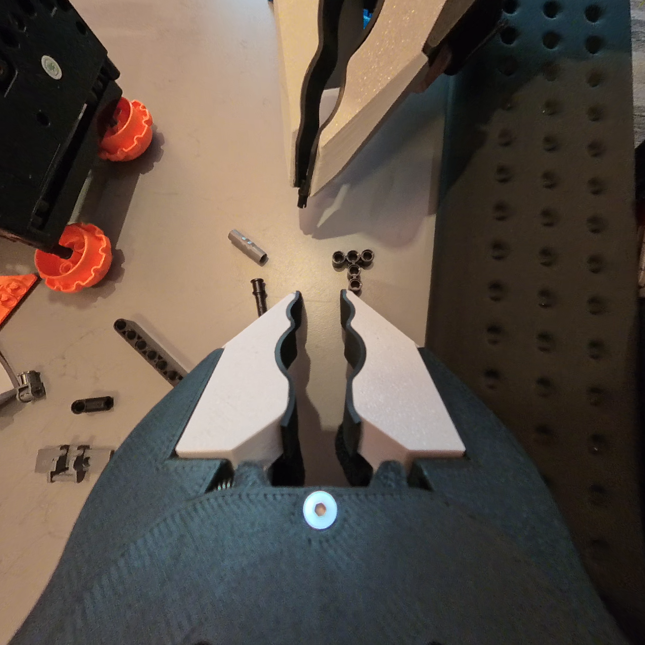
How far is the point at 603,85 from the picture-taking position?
0.493 feet

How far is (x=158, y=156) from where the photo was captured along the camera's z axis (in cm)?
16.9

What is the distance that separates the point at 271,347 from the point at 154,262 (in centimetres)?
11.3

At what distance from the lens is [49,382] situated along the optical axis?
14.9cm

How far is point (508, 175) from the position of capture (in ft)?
0.474

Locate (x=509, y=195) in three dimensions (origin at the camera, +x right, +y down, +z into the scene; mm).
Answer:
(99, -67, 143)

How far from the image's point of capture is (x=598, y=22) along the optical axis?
0.513 ft

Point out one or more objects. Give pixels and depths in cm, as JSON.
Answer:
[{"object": "black pin", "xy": [259, 296], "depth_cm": 15.0}, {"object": "black block vehicle", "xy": [45, 122], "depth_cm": 11.9}, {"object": "grey sleeve", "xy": [248, 247], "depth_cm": 15.4}, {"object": "dark studded mat", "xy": [541, 279], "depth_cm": 13.5}, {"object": "black T-shaped connector", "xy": [352, 267], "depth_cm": 15.7}]

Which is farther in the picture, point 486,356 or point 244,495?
point 486,356

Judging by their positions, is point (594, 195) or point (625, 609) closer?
point (625, 609)

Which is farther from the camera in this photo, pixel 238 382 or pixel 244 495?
pixel 238 382

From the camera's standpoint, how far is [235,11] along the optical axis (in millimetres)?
185

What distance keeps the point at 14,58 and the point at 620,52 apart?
29.7 cm

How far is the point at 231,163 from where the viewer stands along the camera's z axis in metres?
0.169

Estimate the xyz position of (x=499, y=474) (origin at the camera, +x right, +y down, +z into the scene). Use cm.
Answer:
(3.8, 3.3, 5.8)

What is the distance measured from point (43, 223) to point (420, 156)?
0.206 m

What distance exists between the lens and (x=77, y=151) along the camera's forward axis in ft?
0.452

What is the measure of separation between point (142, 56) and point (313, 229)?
0.168 meters
